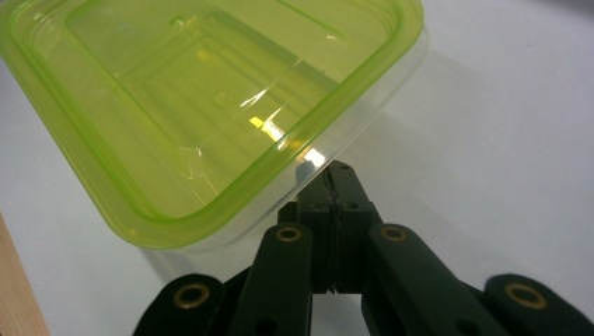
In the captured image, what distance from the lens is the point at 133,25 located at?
195 millimetres

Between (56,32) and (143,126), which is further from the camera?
(56,32)

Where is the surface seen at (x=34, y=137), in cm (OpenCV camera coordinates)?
(-14.4, -1.6, 16.6)

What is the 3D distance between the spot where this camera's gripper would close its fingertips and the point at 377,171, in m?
0.029

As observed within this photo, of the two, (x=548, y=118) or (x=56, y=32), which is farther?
(x=56, y=32)

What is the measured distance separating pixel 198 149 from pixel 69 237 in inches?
2.75

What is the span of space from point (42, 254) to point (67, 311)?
3.1cm

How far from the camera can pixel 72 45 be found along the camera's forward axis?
195 millimetres

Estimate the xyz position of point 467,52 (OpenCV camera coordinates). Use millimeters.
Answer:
(82, -56, 146)

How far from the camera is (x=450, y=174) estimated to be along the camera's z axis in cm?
12.2

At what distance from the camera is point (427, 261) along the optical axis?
0.200 feet

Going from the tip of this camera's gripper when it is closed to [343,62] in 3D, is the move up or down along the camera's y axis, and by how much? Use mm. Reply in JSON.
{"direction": "up", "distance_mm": 61}

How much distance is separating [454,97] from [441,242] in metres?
0.067

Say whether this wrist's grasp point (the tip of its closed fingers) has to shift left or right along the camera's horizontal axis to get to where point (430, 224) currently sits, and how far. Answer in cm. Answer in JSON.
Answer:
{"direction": "right", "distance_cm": 4.2}

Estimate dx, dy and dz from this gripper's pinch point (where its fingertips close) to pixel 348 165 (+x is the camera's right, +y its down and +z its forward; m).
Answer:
(0.011, -0.007, 0.004)

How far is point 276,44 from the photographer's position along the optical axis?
16.9cm

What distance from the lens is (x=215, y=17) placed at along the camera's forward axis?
186mm

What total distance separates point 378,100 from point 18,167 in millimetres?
187

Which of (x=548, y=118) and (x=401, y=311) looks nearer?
(x=401, y=311)

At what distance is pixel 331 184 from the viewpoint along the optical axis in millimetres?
94

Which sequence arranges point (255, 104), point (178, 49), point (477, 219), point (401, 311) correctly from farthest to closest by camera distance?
point (178, 49)
point (255, 104)
point (477, 219)
point (401, 311)

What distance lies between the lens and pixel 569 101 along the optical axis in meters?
0.126

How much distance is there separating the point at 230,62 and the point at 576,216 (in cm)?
16.7

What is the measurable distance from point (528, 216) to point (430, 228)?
0.114 feet

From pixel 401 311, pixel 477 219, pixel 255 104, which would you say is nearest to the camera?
pixel 401 311

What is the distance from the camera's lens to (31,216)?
0.472ft

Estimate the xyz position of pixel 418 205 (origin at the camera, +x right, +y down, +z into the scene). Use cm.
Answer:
(4.7, 1.5, 11.8)
